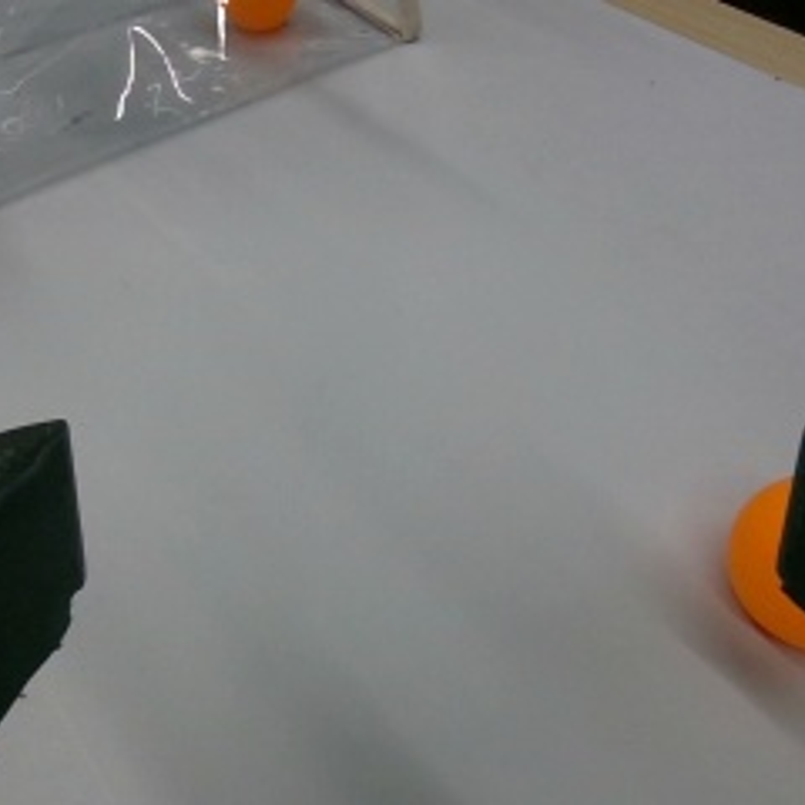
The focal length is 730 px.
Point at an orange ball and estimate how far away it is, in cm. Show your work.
Position in the image: (756, 581)
Edges: (750, 501), (796, 645)
Apparent span = √((796 − 750)² + (645 − 501)²) = 151 px
Real span ≈ 3.3 cm
Depth = focal length × real span ÷ apparent span = 730 × 3.3 ÷ 151 = 16.0 cm
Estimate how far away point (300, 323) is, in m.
0.23
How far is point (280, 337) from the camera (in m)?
0.23
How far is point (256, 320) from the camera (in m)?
0.23
